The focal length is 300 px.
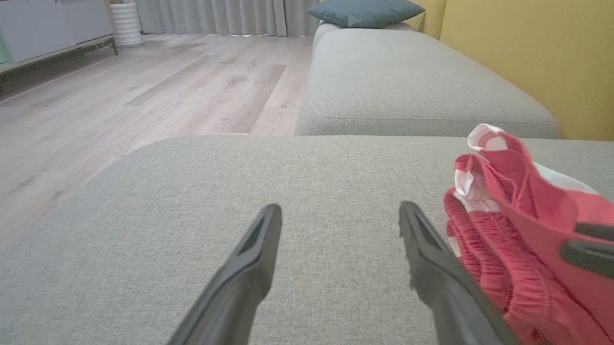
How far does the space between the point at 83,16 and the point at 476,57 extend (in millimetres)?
2696

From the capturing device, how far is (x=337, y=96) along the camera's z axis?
64.4 cm

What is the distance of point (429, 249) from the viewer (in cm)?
7.7

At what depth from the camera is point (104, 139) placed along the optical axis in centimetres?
131.3

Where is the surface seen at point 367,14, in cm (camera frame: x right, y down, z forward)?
(30.5, -79.1, 150.1)

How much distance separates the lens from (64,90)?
6.183 ft

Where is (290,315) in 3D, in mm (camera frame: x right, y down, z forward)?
(-11, 94, 193)

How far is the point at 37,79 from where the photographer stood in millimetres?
2095

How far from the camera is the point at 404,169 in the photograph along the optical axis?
1.085ft

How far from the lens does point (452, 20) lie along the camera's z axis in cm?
128.7

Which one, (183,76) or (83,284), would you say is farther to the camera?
(183,76)

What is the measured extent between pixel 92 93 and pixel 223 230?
2.007m

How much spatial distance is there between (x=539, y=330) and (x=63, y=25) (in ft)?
9.502

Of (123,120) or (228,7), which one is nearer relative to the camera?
(123,120)

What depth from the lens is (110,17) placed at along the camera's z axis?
2.620 metres

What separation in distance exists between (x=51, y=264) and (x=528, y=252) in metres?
0.345

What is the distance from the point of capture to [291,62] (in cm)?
242.3

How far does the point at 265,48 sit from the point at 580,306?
3106mm

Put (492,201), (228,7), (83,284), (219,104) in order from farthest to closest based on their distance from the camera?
1. (228,7)
2. (219,104)
3. (83,284)
4. (492,201)

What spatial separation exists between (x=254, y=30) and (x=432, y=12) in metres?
2.519

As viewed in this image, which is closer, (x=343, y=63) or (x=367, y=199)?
(x=367, y=199)

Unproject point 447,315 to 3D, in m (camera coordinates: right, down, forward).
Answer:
(0.033, 0.034, 0.065)

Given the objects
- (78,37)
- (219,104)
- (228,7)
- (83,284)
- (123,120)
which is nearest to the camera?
(83,284)
